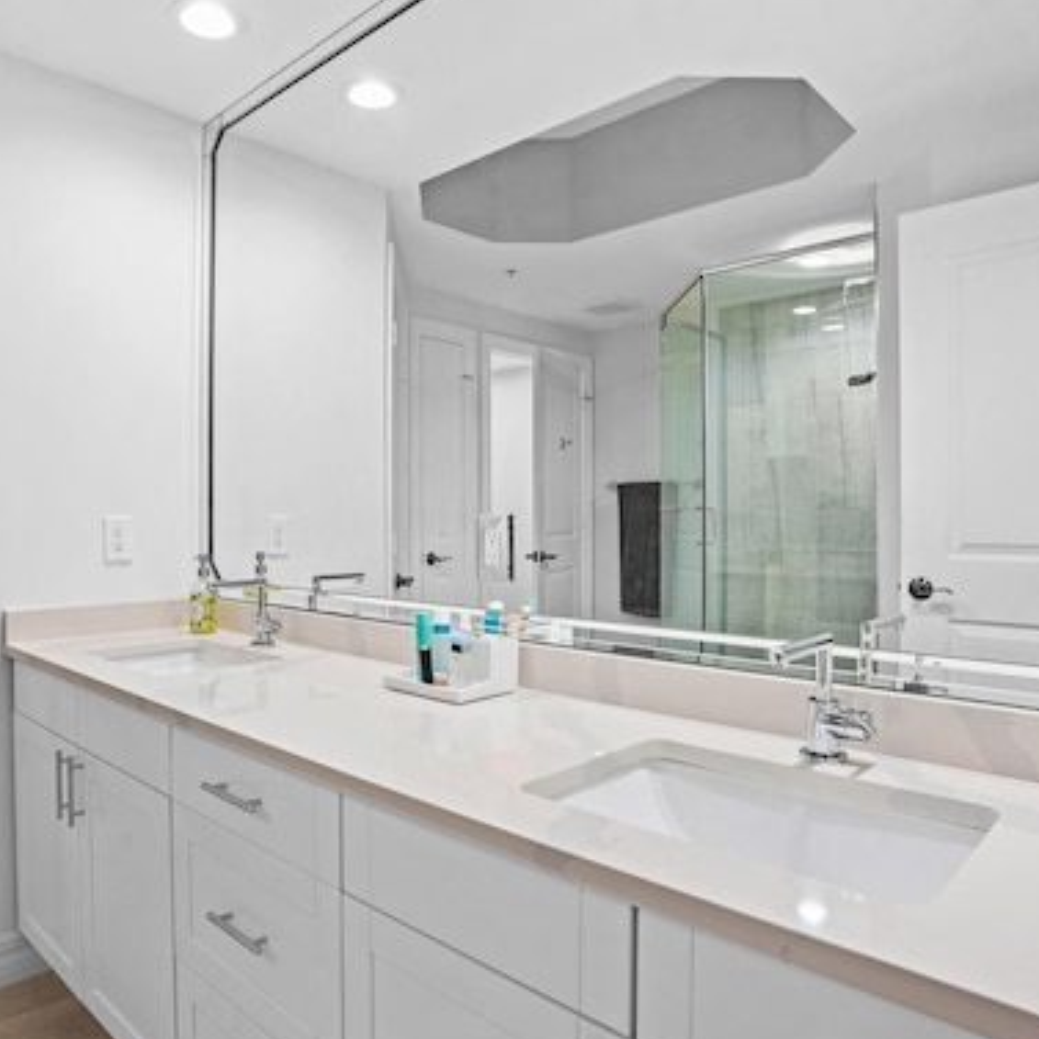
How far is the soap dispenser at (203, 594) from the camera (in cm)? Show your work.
Endpoints: (204, 553), (203, 635)
Actual size ≈ 22.4 cm
Size in the image = √((204 − 203)² + (635 − 553)²) = 82 px
Focal length ≈ 860 px
Distance = focal length × actual size / size in the image = 860 × 22.4 / 82 = 234.9 cm
